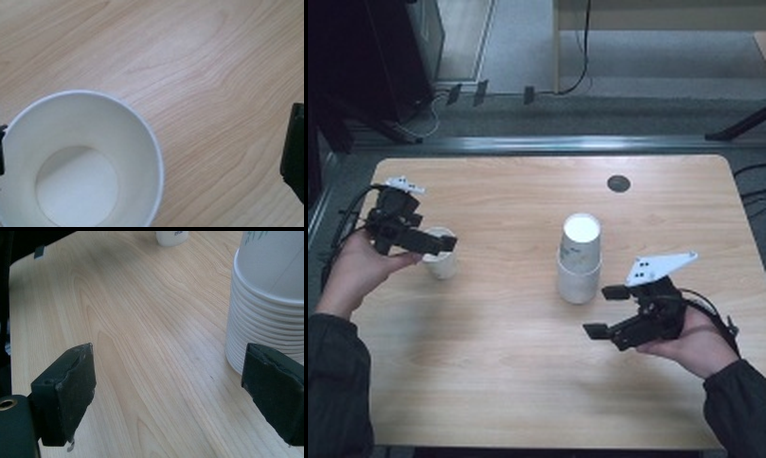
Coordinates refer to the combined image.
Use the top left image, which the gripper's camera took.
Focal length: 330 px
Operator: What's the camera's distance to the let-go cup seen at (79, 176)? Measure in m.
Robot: 0.208
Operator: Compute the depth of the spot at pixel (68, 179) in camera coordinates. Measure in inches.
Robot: 8.1
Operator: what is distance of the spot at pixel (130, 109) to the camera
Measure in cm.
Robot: 14.2
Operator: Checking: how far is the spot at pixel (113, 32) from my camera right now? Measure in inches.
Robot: 9.7
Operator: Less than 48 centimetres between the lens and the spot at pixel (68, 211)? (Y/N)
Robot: Y
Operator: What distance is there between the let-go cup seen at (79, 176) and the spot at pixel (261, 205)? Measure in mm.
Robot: 123
